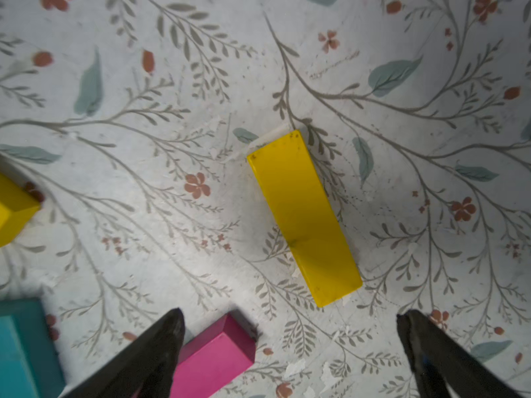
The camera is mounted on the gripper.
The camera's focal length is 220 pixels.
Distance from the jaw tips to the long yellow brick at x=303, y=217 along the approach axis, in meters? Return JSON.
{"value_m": 0.04}
